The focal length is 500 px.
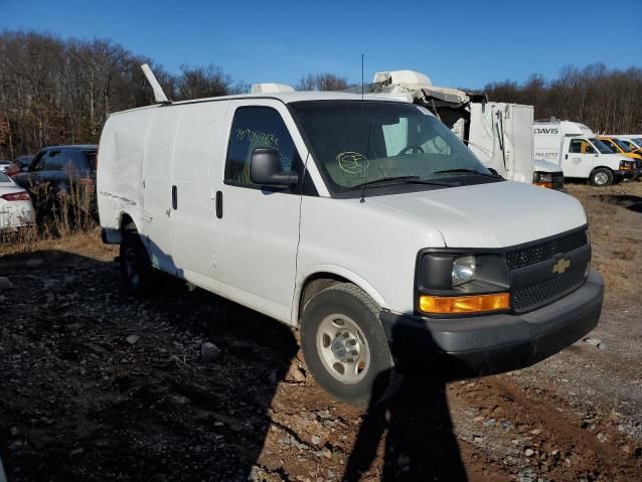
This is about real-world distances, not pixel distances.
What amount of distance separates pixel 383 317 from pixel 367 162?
122cm

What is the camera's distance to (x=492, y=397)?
3.59m

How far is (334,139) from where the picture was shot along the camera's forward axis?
12.0 feet

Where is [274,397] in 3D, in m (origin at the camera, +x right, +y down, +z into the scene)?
(-0.34, 1.15, 3.63)

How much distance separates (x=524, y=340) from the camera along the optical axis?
2.86 meters

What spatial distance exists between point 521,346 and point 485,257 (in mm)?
555

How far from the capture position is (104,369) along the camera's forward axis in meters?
4.02

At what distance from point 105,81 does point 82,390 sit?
67.1 m

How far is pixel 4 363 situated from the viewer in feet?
13.3

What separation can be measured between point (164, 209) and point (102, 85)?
6540 centimetres

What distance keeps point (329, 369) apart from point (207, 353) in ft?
4.28

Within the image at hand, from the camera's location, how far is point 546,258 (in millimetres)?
3133

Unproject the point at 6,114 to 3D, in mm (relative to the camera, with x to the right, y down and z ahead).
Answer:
(-30555, -12323, 48335)

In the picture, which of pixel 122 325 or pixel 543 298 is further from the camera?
pixel 122 325

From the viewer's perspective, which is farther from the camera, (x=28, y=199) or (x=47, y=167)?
(x=47, y=167)

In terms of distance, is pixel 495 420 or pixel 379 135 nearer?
pixel 495 420

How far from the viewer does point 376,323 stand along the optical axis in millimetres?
3004

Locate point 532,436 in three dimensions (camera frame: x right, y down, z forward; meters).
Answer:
(1.34, 1.24, 3.15)

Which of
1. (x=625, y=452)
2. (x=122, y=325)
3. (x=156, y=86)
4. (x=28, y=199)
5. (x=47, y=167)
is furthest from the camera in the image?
(x=47, y=167)

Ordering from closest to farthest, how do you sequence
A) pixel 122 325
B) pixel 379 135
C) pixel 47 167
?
pixel 379 135
pixel 122 325
pixel 47 167

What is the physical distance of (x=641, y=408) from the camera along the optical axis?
3.47 meters

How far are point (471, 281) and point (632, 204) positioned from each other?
15622 millimetres

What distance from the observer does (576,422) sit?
10.8 ft
